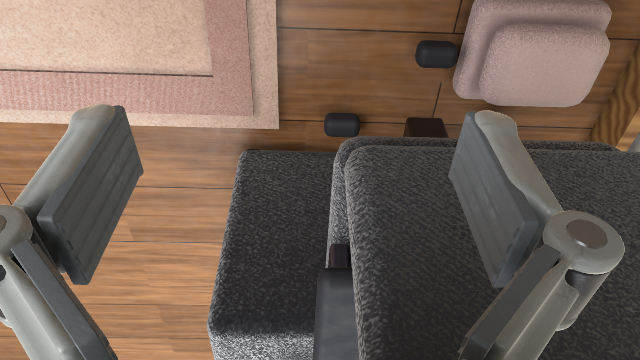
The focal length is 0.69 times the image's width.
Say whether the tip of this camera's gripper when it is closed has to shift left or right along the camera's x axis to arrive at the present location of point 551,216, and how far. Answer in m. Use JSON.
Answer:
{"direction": "right", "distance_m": 0.058}

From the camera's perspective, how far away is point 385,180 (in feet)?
2.087

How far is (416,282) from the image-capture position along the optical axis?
1.666 feet

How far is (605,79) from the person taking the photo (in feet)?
4.073

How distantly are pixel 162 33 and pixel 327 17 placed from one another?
41.3 centimetres

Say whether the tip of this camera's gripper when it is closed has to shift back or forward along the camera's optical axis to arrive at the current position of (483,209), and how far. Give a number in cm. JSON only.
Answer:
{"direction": "back", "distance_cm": 1.9}

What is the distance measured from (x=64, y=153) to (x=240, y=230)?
102.7 centimetres

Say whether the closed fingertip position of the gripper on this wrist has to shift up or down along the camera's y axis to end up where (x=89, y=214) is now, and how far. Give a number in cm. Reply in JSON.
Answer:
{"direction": "down", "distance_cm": 2.0}

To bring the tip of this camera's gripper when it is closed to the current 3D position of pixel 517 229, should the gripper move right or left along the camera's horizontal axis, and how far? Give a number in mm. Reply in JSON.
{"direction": "right", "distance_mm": 50}

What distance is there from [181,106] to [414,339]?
99.9cm

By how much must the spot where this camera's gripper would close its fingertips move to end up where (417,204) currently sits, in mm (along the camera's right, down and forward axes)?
(138, 45, 467)

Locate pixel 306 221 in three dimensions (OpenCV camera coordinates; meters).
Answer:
(-0.035, 0.106, 1.149)

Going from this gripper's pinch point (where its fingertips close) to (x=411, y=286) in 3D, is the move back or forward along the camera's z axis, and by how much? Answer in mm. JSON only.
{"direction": "forward", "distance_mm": 368}

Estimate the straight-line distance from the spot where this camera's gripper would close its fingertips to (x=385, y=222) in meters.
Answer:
0.454

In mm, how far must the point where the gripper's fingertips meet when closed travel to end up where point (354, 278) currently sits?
439

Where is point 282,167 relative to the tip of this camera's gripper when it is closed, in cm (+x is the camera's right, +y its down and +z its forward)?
(-10.2, -2.4, 116.9)

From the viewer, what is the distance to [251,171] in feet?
4.219

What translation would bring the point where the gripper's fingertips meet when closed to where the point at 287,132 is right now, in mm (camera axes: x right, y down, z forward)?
(-91, -131, 1212)

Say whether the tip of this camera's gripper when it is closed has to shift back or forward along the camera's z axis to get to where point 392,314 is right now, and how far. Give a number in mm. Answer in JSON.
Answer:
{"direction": "forward", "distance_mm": 342}

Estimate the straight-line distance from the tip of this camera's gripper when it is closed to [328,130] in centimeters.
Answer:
110.9
